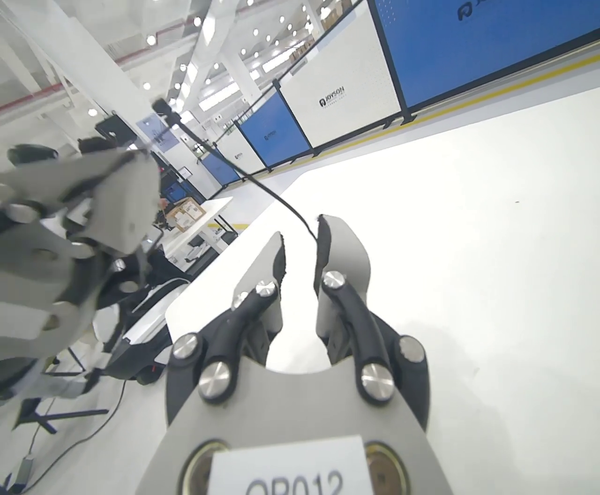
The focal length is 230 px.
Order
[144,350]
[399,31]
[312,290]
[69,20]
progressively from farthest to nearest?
1. [69,20]
2. [399,31]
3. [144,350]
4. [312,290]

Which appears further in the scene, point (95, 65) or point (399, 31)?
point (95, 65)

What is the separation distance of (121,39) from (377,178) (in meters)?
7.12

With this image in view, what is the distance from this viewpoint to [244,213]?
9.916 feet

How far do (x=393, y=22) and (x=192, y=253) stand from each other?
3.03 m

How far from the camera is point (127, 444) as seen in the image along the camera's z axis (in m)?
1.15

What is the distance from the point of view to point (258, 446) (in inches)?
2.00

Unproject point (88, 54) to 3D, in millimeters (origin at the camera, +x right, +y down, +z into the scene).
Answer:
(-4003, -3351, 3827)

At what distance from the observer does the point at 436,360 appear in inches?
6.30

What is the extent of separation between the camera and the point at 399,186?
1.163 ft

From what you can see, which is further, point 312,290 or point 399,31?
point 399,31

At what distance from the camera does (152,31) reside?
15.077 feet

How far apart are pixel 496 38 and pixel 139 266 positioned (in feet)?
7.93

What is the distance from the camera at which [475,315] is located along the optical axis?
16.8cm

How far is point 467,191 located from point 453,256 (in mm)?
108

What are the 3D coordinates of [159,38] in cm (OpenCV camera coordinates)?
(-339.7, -463.5, 490.8)

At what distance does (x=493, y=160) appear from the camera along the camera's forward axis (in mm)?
280
